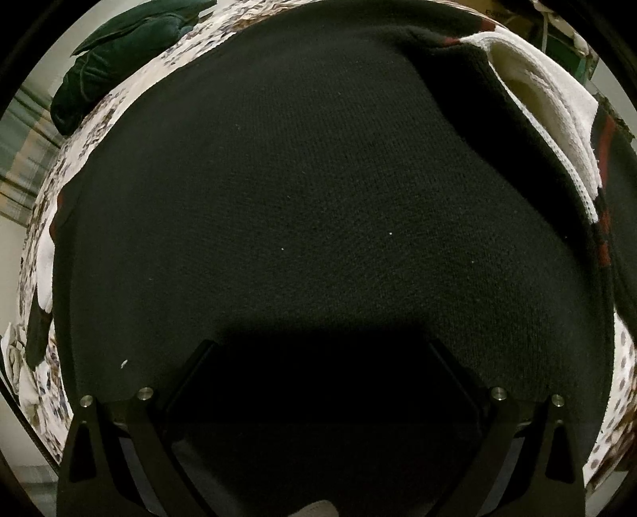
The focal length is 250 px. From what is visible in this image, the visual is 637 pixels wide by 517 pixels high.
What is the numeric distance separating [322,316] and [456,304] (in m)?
0.060

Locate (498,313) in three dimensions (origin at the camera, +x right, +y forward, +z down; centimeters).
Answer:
(8.2, 8.8, 2.0)

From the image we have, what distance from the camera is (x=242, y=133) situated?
139 millimetres

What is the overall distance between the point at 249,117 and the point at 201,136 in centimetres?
4.3

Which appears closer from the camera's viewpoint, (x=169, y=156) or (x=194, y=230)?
(x=194, y=230)

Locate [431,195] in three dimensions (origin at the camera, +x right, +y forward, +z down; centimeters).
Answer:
(5.3, 10.3, -3.5)

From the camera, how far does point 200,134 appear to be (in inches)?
6.00

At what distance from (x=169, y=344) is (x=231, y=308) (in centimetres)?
5.3

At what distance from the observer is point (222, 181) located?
134 mm

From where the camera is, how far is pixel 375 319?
10.1 centimetres

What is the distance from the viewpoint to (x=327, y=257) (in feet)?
0.361

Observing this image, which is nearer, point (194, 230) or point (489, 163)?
point (489, 163)

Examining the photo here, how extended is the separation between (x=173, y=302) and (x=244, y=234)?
0.203 ft

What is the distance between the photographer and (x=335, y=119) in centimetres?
12.3

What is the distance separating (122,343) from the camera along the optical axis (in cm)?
13.4

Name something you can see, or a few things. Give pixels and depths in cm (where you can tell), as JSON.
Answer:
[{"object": "black knit garment", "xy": [303, 191], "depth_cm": 11.8}, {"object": "dark green velvet pillow", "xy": [120, 60]}, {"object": "floral bedsheet", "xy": [131, 84]}]

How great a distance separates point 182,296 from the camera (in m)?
0.126

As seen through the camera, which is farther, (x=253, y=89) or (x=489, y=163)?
(x=253, y=89)
